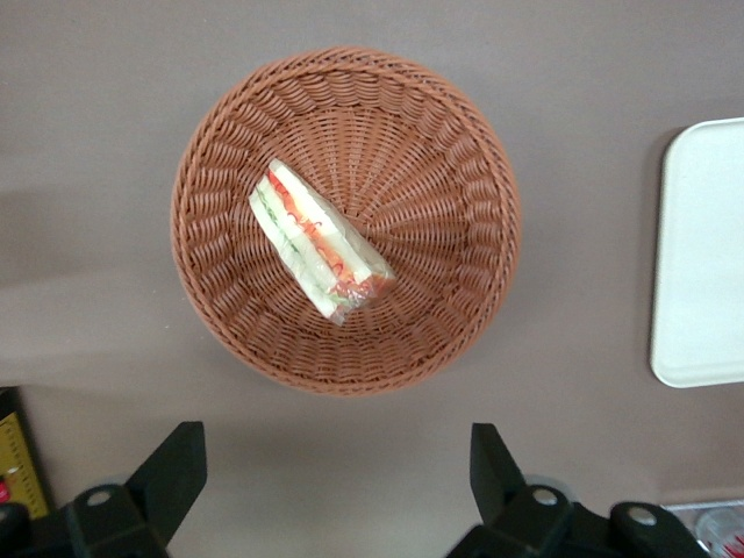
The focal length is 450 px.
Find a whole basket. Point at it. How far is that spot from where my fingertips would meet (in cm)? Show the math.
Where the fingertips would meet: pixel (341, 429), depth ≈ 16.3 cm
Whole basket: pixel (370, 127), depth ≈ 39.3 cm
Forward = object depth − fingertip depth = 39.3 − 16.3 = 23.0 cm
Right of the fingertips ≈ 0.8 cm
Down from the fingertips ≈ -19.0 cm
Distance = √(forward² + right² + down²) = √(23.0² + 0.8² + (-19.0)²) = 29.8 cm
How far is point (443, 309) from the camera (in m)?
0.429
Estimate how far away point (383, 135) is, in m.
0.397
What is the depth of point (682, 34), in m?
0.390
